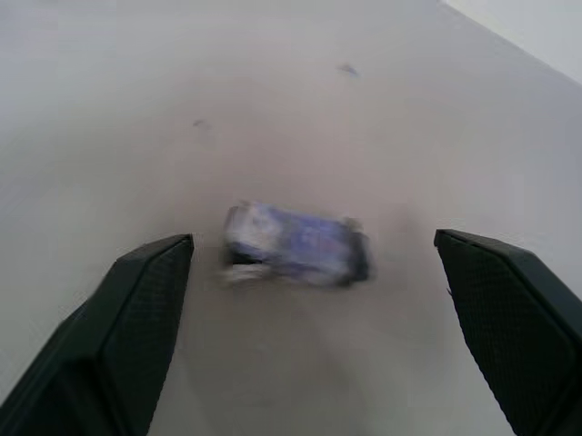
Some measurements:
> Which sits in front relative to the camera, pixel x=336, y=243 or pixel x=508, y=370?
pixel x=508, y=370
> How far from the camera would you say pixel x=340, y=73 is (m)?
I'd estimate 0.169 metres.
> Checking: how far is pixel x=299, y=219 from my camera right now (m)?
Somewhere near 0.105 metres.
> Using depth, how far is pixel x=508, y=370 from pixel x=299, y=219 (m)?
Estimated: 0.061 metres.
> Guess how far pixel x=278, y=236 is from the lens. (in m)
Its depth is about 0.101 metres.
